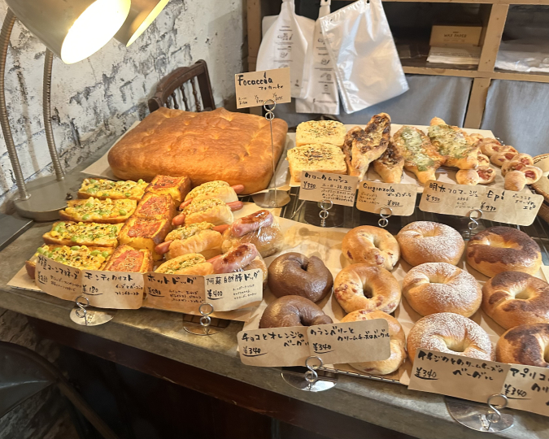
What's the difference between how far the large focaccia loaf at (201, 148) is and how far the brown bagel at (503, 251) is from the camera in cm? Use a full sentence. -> The distance from the camera to the large focaccia loaf at (201, 148) minus the distance to the brown bagel at (503, 251) comes out to 25.0 cm.
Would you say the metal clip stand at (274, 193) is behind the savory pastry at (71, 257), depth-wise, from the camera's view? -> Yes.
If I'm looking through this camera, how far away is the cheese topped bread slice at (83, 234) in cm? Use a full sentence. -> The z-distance from the camera to the cheese topped bread slice at (83, 234) is 91.5 cm.
